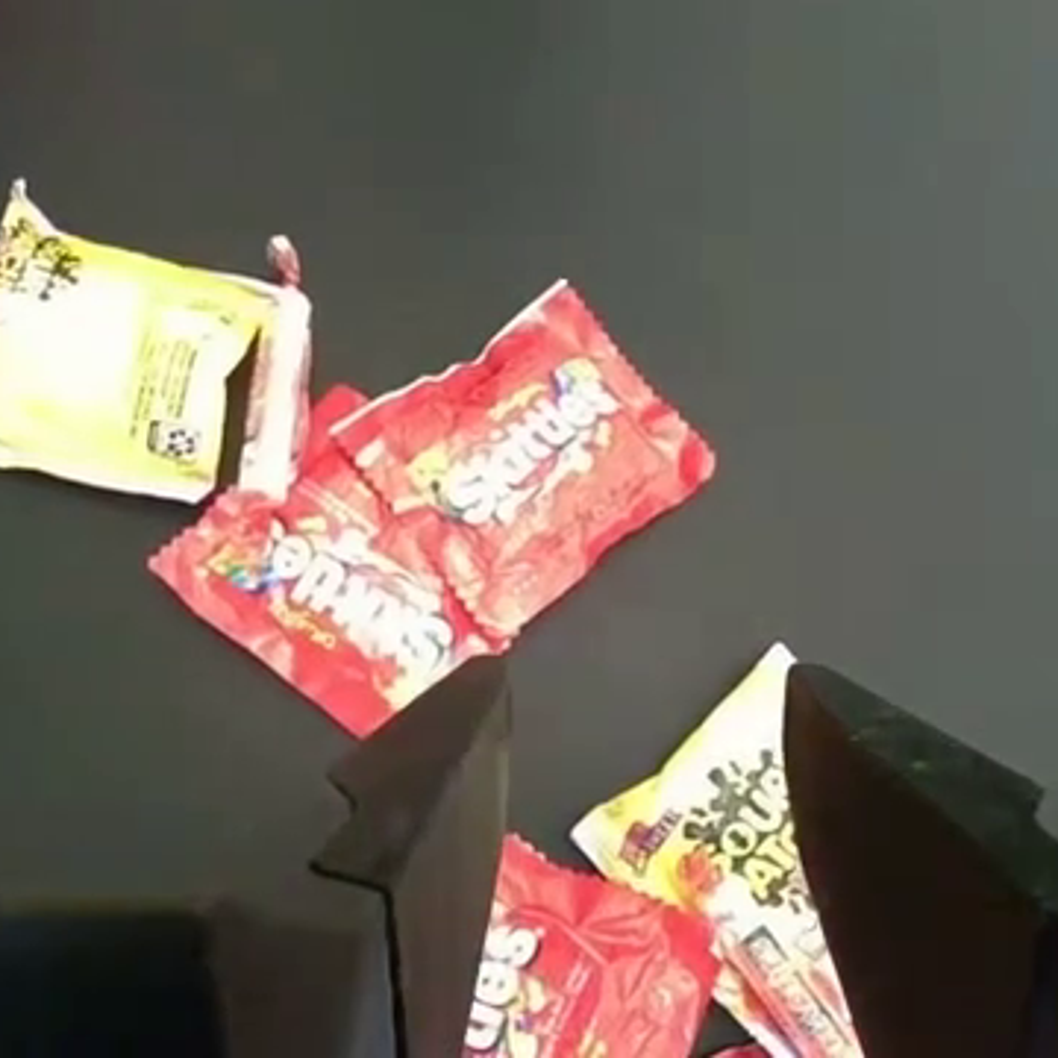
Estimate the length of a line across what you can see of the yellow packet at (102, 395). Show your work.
True size ~ 6.3 cm
Endpoints: (71, 477), (157, 258)
Apparent size = sqrt((157 - 71)**2 + (477 - 258)**2) = 235 px
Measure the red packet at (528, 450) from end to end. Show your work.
True size ~ 6.5 cm
Endpoints: (461, 366), (605, 548)
Apparent size = sqrt((605 - 461)**2 + (548 - 366)**2) = 232 px
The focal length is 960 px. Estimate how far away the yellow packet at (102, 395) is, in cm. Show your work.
Depth = focal length * true size / apparent size = 960 * 6.3 / 235 = 25.7 cm
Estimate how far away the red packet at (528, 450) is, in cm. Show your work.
Depth = focal length * true size / apparent size = 960 * 6.5 / 232 = 26.9 cm
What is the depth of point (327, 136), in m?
0.287
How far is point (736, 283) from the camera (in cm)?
29.2
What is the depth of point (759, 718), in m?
0.244
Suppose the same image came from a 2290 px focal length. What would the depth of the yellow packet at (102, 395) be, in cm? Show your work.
Depth = focal length * true size / apparent size = 2290 * 6.3 / 235 = 61.4 cm
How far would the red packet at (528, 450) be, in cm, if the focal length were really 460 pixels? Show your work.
Depth = focal length * true size / apparent size = 460 * 6.5 / 232 = 12.9 cm
